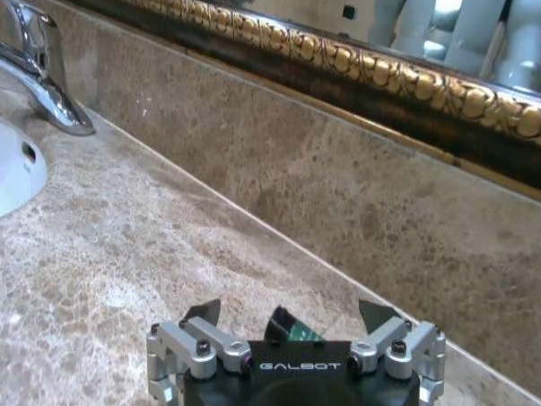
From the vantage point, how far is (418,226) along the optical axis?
0.284m

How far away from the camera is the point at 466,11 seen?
880mm

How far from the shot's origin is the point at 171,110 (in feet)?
1.439

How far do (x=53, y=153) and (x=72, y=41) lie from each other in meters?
0.246

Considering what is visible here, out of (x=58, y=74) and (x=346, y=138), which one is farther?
(x=58, y=74)

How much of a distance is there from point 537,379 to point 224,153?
37.2cm

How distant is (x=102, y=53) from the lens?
50.6 cm

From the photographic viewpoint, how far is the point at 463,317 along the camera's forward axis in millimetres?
273

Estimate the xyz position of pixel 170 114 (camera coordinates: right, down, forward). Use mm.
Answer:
(-150, -99, 442)

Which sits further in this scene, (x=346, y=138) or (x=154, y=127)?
(x=154, y=127)

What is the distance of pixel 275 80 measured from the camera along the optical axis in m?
0.345

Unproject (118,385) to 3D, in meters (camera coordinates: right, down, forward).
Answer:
(-0.092, 0.083, 0.176)

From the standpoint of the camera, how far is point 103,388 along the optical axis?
0.172 metres

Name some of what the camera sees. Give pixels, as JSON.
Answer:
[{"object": "small dark-green bottle", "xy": [289, 330]}]

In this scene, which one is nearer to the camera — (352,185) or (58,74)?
(352,185)

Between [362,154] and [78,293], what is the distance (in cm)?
27.0

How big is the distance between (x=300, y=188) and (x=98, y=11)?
431 mm

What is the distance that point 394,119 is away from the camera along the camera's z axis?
0.927ft
